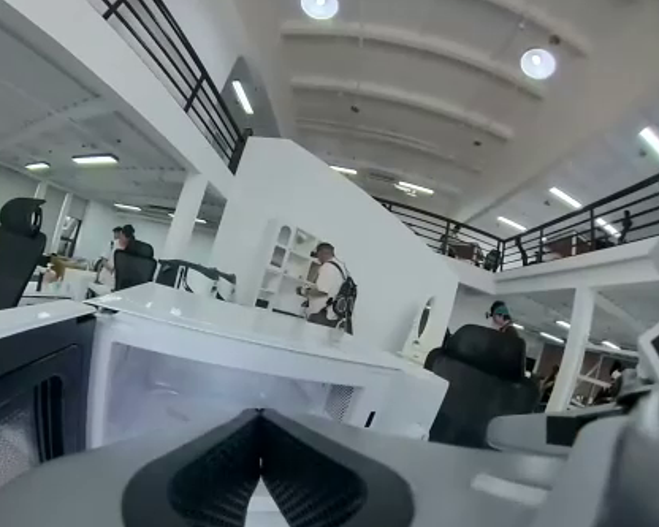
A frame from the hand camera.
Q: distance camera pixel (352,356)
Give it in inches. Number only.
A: 10.2
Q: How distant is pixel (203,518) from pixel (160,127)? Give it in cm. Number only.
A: 265.3
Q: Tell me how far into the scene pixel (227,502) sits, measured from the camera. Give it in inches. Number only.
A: 2.3
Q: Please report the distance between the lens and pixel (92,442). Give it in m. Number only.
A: 0.113
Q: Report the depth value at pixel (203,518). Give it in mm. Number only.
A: 45
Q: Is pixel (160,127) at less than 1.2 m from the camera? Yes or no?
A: No
